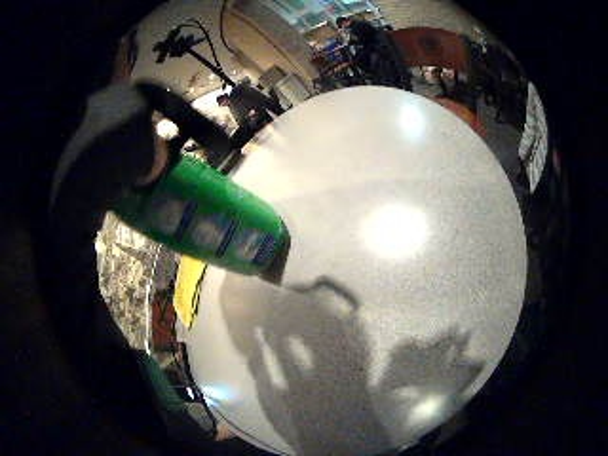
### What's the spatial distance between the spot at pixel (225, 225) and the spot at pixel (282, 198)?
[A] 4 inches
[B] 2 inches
A

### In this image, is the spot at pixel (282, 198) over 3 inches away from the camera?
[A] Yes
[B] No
A

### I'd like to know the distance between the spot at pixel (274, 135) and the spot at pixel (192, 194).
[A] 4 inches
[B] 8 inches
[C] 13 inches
C

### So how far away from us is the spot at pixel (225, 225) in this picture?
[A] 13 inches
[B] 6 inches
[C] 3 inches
C

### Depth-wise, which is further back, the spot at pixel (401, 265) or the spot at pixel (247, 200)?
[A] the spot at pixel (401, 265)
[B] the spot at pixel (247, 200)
B

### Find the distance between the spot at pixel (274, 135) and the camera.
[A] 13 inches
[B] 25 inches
A

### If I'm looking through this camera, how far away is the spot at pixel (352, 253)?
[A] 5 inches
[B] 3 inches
B

